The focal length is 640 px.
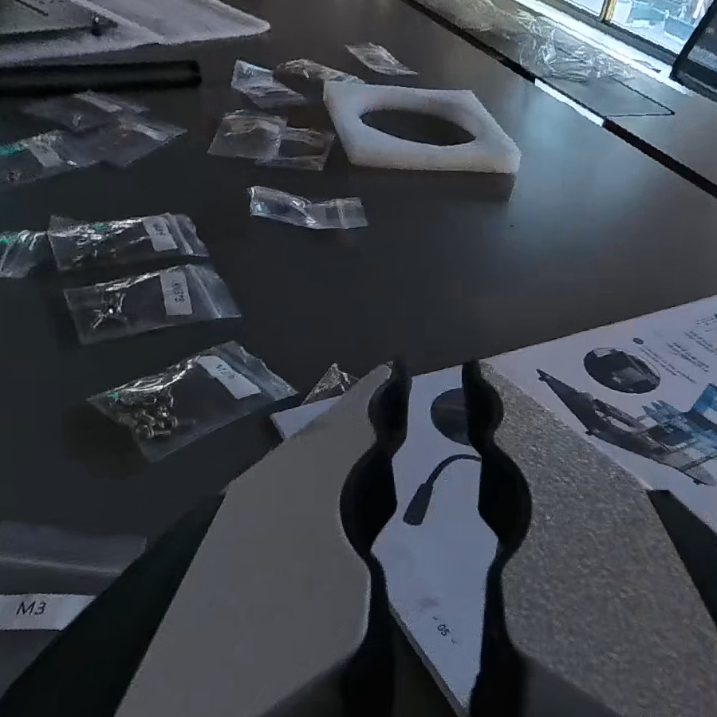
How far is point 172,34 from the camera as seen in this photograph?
581 millimetres

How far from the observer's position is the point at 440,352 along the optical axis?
0.280 meters

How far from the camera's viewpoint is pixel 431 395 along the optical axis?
25.7 centimetres

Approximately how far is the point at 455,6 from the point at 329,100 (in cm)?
43.0

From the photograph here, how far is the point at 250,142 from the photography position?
0.432 metres

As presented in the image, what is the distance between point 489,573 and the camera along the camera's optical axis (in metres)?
0.184

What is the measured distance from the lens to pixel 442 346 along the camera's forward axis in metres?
0.284

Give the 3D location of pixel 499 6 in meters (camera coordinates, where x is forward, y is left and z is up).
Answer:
(0.845, -0.188, 0.441)

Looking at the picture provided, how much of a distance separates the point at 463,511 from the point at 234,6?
634mm

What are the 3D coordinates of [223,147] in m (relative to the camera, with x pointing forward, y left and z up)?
(0.422, 0.077, 0.125)

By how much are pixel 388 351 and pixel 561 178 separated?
0.246 metres

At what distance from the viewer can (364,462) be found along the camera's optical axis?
100 millimetres

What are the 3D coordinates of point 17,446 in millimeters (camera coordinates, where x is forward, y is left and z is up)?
(223, 107, -30)

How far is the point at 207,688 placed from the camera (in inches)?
2.66

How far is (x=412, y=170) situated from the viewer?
1.409 feet
